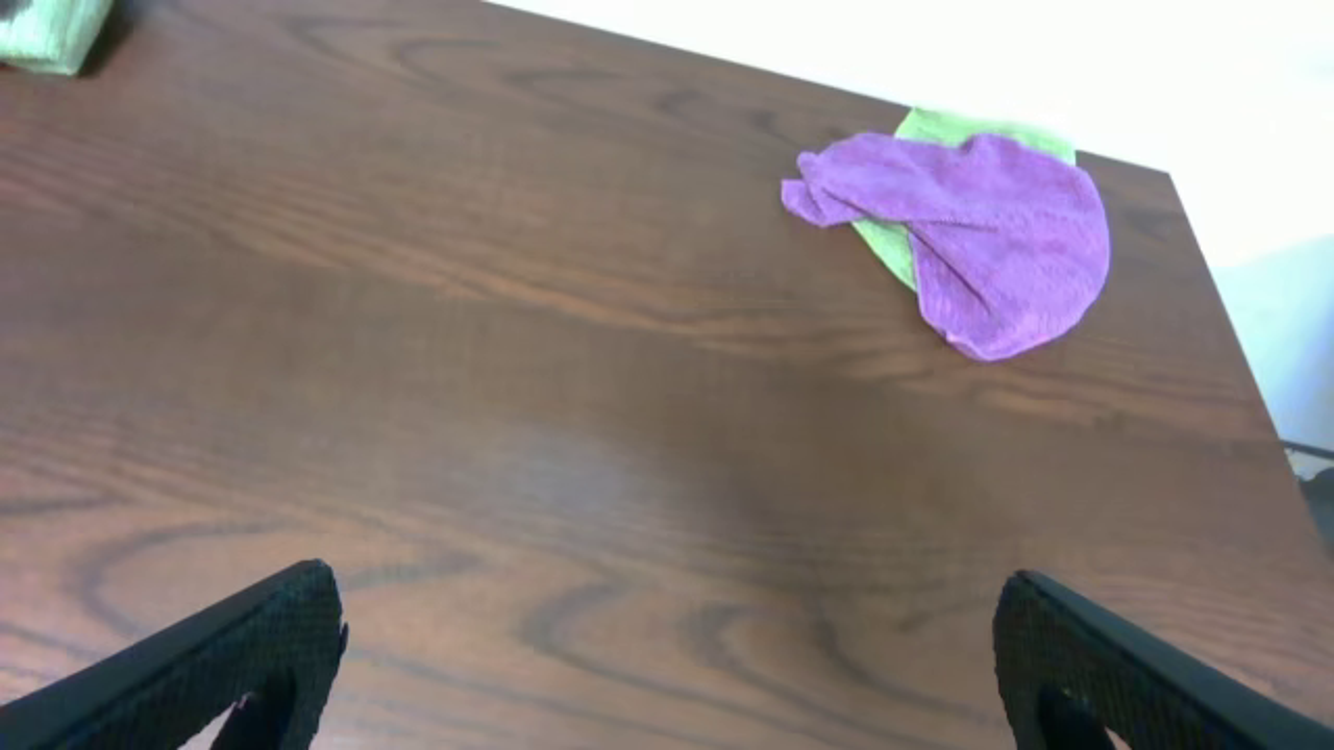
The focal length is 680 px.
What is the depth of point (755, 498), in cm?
44.1
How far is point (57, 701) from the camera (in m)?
0.058
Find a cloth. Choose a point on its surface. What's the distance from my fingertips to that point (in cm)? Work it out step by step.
Where the fingertips would meet: at (659, 620), depth ≈ 9.5 cm
Cloth: at (997, 207), depth ≈ 56.7 cm
Ahead = object depth - fingertip depth = 56.7 - 9.5 = 47.2 cm
Right of the fingertips ≈ 28.4 cm
Down from the fingertips ≈ -17.4 cm
Straight-line distance = √(ahead² + right² + down²) = √(47.2² + 28.4² + (-17.4)²) = 57.8 cm
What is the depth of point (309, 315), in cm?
44.7
